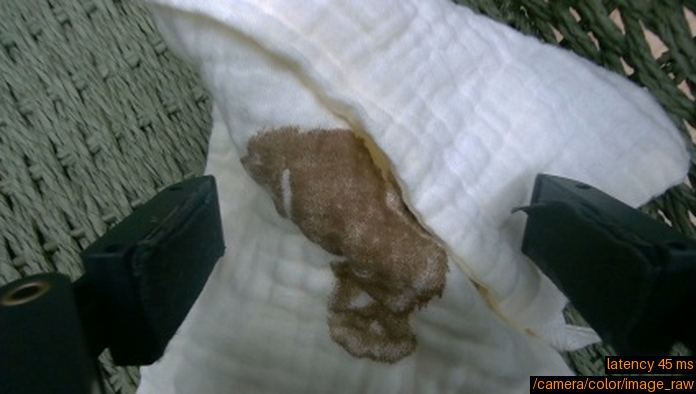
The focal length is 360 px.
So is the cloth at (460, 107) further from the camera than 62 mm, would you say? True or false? True
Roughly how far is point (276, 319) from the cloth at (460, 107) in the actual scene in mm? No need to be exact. 77 mm
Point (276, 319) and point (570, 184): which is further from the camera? Point (276, 319)
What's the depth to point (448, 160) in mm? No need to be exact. 90 mm
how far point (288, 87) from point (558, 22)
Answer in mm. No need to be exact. 97 mm
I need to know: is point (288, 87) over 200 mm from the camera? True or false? False
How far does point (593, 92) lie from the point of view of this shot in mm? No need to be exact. 100 mm
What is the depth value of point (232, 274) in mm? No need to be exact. 101 mm
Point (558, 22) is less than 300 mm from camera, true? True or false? True
